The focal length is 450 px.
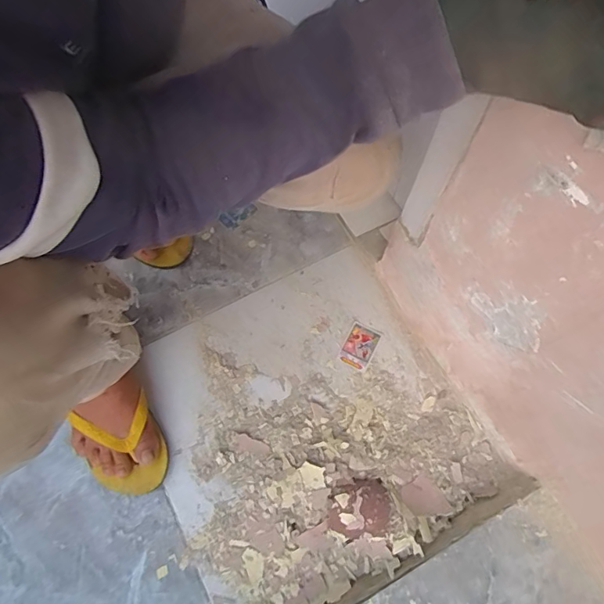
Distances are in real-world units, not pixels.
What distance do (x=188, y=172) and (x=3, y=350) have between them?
0.498ft

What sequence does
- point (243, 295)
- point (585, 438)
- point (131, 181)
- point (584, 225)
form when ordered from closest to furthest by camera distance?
point (131, 181)
point (584, 225)
point (585, 438)
point (243, 295)

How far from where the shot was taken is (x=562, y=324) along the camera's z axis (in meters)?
0.39

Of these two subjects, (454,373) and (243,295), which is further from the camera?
(243,295)

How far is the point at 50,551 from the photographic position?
56.6 cm

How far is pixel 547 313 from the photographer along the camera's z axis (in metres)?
0.40

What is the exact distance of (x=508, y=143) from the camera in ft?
1.10

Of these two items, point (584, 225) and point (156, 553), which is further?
point (156, 553)

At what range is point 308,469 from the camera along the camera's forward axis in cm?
57.7

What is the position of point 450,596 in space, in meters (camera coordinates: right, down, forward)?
(0.164, 0.326, 0.499)

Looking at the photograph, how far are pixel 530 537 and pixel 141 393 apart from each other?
19.96 inches

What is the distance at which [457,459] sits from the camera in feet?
1.93

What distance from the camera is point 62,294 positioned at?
26.3cm

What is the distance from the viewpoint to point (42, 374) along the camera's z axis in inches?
9.22

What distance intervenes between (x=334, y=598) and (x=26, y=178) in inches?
21.29

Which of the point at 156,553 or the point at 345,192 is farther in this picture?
the point at 156,553

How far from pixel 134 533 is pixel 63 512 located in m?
0.10

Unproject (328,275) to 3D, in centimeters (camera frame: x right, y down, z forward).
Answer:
(4.0, -4.1, 69.1)

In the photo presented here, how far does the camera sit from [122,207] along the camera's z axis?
27.9 centimetres

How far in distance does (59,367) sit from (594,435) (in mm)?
449

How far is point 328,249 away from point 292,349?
0.556 feet

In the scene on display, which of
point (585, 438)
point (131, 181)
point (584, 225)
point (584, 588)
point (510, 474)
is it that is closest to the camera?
point (131, 181)

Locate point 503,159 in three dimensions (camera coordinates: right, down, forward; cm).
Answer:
(15.5, -11.0, 34.7)
